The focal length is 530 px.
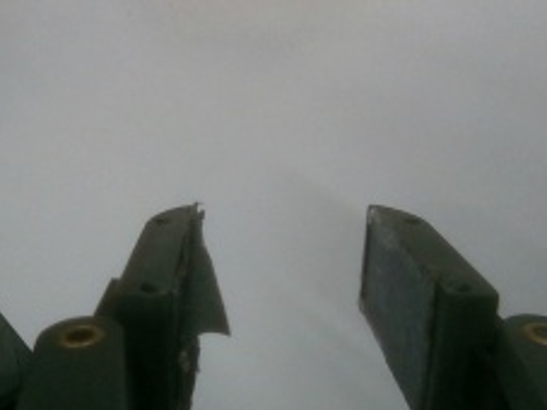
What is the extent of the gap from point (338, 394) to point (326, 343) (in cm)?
1.5

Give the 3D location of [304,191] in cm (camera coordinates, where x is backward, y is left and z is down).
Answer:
(-18.3, -1.0, -0.5)

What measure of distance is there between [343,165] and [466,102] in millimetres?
46

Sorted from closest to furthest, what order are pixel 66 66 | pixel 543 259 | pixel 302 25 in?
pixel 543 259 → pixel 302 25 → pixel 66 66

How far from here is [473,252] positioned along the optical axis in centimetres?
16.3

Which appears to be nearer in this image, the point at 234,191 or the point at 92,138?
the point at 234,191

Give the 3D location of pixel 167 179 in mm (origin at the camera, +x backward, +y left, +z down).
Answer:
(-198, 41, -10)

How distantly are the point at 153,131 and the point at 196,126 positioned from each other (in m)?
0.019

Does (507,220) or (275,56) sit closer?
(507,220)

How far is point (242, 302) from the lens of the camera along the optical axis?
17.2cm

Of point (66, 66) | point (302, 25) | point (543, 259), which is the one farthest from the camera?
point (66, 66)

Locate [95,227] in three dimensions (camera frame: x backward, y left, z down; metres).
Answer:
(-0.197, 0.069, 0.009)

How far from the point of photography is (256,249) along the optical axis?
17.9 centimetres

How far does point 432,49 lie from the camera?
194 millimetres

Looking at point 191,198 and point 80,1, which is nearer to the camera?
point 191,198

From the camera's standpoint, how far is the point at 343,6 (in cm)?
21.1

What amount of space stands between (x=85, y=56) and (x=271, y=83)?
9.2 centimetres

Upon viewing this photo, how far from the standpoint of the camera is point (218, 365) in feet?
0.544

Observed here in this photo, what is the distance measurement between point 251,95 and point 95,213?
76 mm

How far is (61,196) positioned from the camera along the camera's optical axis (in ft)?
0.679

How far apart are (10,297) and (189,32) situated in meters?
0.131

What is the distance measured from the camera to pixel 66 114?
0.732 feet

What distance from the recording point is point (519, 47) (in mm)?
186
